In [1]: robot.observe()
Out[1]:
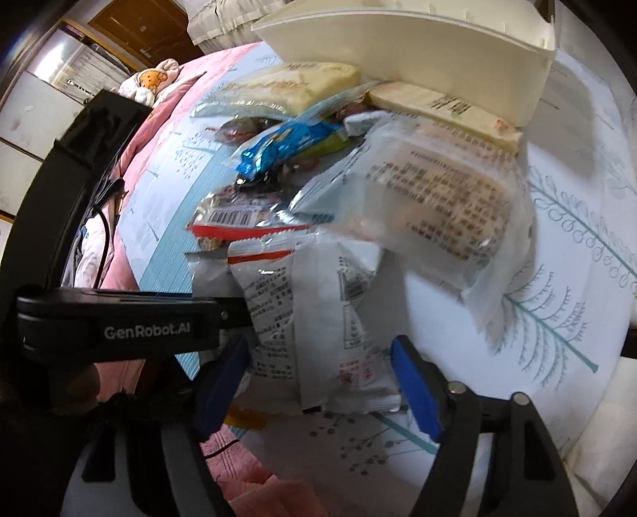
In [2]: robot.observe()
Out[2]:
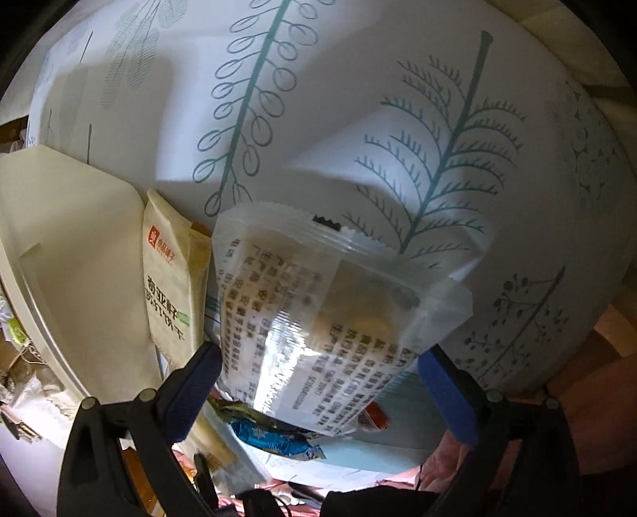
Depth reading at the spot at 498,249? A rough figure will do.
about 0.08 metres

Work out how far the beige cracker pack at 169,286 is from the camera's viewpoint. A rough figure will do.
about 0.12 metres

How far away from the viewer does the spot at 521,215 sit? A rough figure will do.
about 0.07 metres

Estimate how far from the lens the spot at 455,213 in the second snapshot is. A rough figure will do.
about 0.08 metres

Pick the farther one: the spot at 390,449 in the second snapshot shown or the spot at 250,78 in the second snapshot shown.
the spot at 390,449 in the second snapshot shown

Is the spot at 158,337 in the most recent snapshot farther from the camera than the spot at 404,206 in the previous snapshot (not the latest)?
yep

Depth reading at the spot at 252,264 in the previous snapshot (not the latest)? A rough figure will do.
about 0.12 metres

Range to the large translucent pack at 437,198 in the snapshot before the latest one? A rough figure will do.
about 0.09 metres

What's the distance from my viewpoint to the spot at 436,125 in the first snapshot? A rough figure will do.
about 0.11 metres

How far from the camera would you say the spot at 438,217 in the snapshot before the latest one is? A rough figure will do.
about 0.09 metres

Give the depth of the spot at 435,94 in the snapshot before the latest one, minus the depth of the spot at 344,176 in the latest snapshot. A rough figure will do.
0.06 metres

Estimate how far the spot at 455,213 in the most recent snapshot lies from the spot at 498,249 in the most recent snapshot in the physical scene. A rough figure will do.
about 0.03 metres

